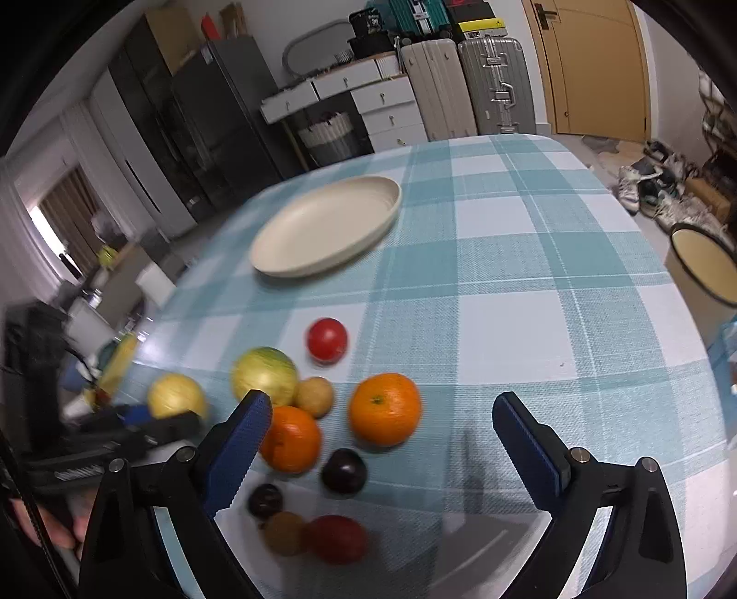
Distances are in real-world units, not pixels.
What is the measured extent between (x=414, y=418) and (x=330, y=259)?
16.9cm

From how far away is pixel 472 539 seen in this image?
0.104 meters

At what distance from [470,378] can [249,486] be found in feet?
0.544

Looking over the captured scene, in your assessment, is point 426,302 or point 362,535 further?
point 426,302

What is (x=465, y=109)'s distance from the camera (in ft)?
3.978

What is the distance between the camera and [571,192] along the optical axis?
0.819 ft

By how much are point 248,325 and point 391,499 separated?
0.217 metres

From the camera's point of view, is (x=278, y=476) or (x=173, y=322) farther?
(x=173, y=322)

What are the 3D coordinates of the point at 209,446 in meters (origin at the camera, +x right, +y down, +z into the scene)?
(-0.053, 0.040, 0.069)

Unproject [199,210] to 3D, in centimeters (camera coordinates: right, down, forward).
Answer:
(-190.5, -113.2, 234.8)

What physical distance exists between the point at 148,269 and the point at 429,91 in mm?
1551

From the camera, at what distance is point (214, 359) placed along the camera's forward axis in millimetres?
253

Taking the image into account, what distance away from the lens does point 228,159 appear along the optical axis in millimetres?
1728

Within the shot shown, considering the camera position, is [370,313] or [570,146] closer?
[370,313]

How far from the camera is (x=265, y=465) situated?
0.537 feet

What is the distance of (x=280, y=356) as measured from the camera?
0.174 metres

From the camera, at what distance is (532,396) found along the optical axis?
0.142 meters
